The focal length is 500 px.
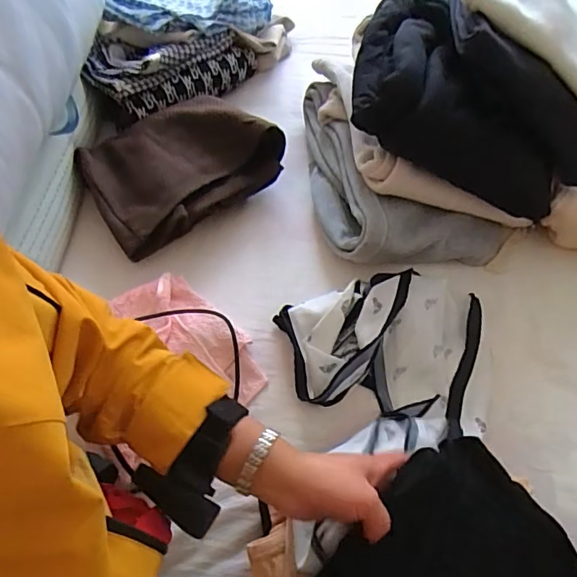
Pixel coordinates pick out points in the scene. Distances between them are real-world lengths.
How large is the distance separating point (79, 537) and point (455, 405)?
1.341 feet

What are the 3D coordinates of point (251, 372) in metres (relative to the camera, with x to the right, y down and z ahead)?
(-0.044, 0.096, 0.566)

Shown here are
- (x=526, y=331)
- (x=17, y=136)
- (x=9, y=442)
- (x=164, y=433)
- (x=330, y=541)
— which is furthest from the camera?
(x=526, y=331)

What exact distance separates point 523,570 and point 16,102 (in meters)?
0.653

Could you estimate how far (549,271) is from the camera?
24.93 inches

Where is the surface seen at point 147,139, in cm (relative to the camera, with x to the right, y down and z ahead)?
(-19.3, -20.1, 68.4)

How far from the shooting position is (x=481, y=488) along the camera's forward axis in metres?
0.409

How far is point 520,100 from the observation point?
1.741 feet

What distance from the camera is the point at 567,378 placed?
0.558m

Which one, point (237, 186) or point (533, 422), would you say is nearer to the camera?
point (533, 422)

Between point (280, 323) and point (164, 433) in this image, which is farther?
point (280, 323)

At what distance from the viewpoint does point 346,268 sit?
62.6 centimetres

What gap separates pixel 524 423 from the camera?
531 mm

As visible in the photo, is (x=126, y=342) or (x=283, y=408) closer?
(x=126, y=342)

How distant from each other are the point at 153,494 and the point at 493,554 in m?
0.269

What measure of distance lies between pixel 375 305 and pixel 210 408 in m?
0.255

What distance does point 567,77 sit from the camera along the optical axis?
0.544 metres

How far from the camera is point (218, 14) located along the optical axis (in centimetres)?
80.9

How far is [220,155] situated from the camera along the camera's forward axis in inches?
27.33

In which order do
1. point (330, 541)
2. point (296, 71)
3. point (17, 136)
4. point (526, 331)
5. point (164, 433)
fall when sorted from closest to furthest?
point (164, 433), point (330, 541), point (17, 136), point (526, 331), point (296, 71)

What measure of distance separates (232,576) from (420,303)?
347mm

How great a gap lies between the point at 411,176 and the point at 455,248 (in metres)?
0.104

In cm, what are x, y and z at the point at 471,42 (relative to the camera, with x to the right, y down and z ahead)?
(17.7, -23.9, 52.0)
